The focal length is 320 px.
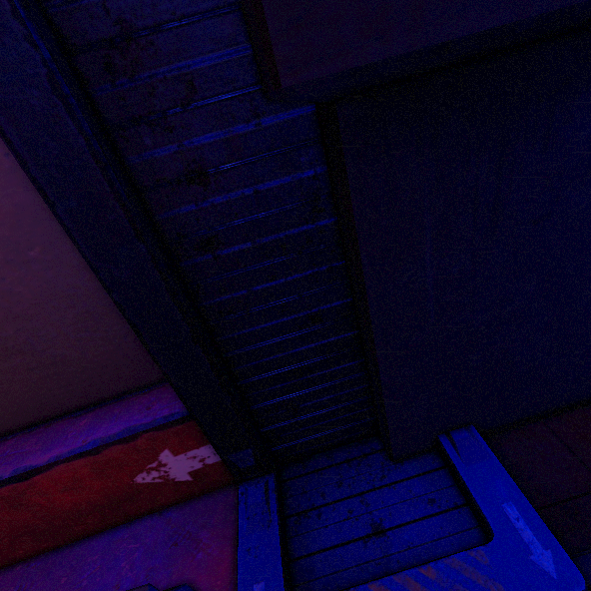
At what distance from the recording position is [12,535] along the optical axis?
3.40m

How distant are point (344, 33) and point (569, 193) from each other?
184cm

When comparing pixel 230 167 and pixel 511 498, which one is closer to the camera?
pixel 230 167

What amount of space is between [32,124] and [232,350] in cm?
190

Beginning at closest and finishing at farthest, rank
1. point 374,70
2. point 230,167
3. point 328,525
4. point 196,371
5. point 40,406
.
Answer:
point 374,70 < point 230,167 < point 196,371 < point 328,525 < point 40,406

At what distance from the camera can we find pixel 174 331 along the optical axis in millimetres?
2321

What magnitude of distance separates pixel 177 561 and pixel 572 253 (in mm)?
4461

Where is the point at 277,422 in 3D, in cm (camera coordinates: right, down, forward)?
(-18, 130, 330)

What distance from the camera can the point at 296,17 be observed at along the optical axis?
3.90ft

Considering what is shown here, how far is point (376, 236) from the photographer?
79.0 inches

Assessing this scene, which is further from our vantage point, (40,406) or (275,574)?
(40,406)

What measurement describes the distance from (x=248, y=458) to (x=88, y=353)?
6.13 ft

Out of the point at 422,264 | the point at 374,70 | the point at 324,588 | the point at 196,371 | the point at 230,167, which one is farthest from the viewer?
the point at 324,588

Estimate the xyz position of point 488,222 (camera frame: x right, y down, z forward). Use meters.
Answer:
(1.28, -0.49, 2.07)

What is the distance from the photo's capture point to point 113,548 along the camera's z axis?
3497 millimetres

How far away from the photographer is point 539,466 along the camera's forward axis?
9.83ft

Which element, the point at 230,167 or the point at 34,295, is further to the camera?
the point at 34,295

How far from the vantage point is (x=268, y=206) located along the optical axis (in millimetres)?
2170

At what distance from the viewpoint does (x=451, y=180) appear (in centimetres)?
189

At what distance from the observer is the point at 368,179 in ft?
5.96

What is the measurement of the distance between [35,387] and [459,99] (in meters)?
4.27

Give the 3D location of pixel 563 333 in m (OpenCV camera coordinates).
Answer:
(2.36, 0.34, 2.75)

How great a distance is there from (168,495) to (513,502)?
339cm
